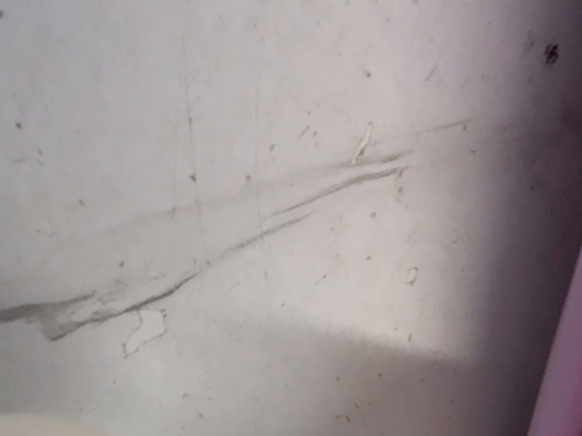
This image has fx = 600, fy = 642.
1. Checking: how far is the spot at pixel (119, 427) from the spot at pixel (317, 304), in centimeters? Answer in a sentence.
I'd say 5.4 centimetres.
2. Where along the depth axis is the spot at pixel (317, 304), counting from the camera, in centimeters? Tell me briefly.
14.5 centimetres from the camera.
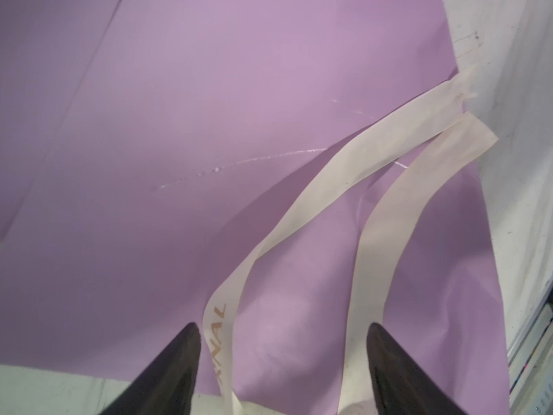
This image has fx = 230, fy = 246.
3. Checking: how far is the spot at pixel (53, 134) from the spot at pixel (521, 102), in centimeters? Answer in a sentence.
I'd say 38.4 centimetres.
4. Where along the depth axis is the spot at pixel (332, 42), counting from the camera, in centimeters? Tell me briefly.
13.3 centimetres from the camera.
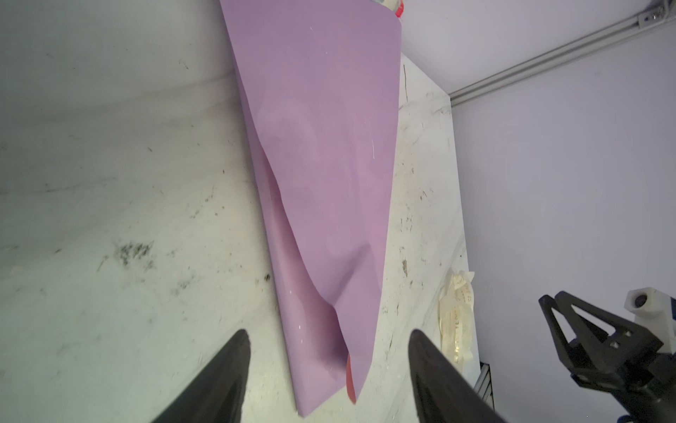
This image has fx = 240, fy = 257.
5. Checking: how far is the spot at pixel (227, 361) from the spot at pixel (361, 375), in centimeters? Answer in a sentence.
I'd say 18.8 centimetres.
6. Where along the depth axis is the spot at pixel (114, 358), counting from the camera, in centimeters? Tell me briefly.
14.2 centimetres from the camera.
